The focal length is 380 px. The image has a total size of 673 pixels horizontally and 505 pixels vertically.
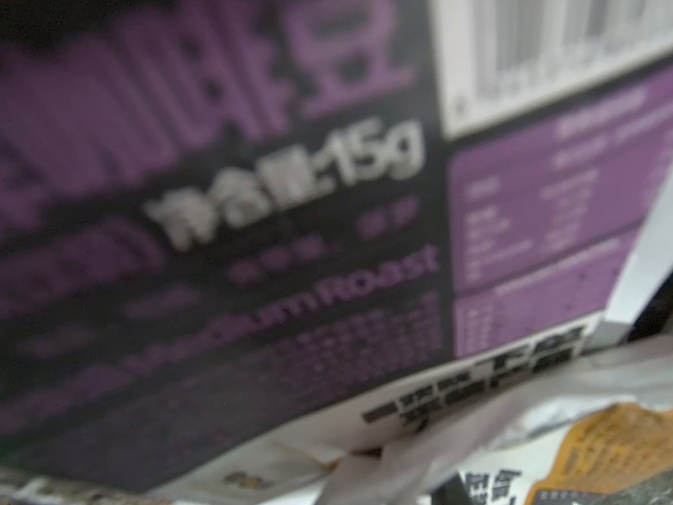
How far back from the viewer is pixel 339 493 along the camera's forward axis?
3.06 inches

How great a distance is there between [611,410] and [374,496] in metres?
0.05

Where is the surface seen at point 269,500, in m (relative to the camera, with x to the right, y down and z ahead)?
(-0.016, 0.057, 0.094)

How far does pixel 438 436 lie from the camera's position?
7.6 cm

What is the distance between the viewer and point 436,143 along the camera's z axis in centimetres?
4.4

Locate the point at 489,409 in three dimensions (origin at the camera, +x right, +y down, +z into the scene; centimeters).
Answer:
(3.2, 3.1, 7.4)

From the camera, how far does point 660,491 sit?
0.15 metres

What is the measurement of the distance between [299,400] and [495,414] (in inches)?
1.57

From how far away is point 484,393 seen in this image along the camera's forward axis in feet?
0.26

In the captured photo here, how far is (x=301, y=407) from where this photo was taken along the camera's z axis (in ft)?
0.24

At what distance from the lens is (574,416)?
0.07 m

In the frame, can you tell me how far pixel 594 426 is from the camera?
77 millimetres

